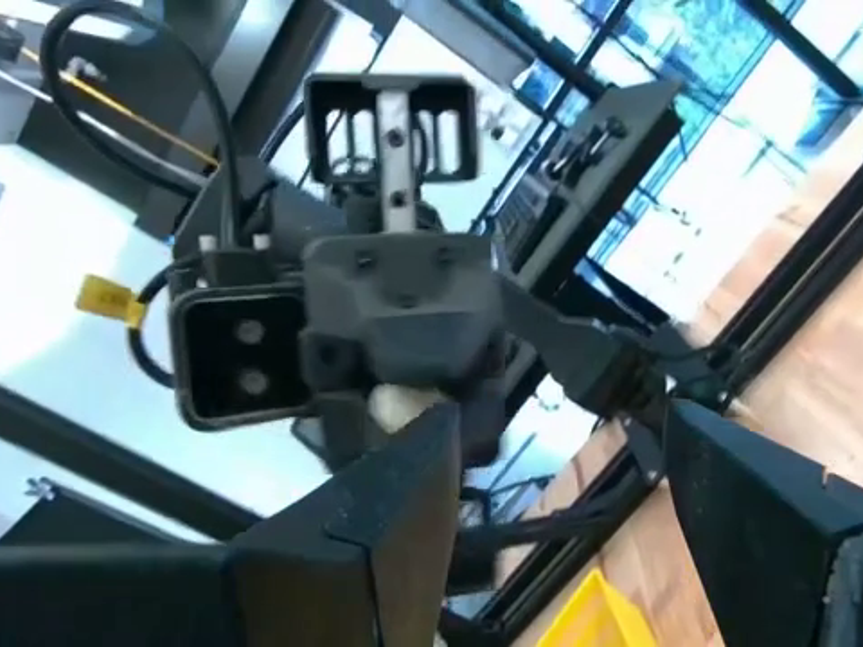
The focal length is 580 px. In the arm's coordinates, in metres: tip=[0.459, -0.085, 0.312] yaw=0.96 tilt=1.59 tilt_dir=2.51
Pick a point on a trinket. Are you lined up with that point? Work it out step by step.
Trinket: pixel (401, 407)
Where the gripper would land, going straight down: right of the image
Gap right in the image ≈ -0.051 m
Gap up in the image ≈ 0.063 m
Image right, in the arm's axes = (cos(yaw), sin(yaw)) = (cos(0.96), sin(0.96)) = (0.574, 0.819)
Image up, in the arm's axes = (-sin(yaw), cos(yaw)) = (-0.819, 0.574)
Move = gap right × image right + gap up × image up = -0.051 × (0.574, 0.819) + 0.063 × (-0.819, 0.574) = (-0.081, -0.006) m
Goal = tip + move = (0.459, -0.085) + (-0.081, -0.006) = (0.378, -0.091) m
Distance to move = √((-0.081)² + (-0.006)²) = 0.081 m
Lined up (within 0.02 m)? 0.081 ≥ 0.02, so no
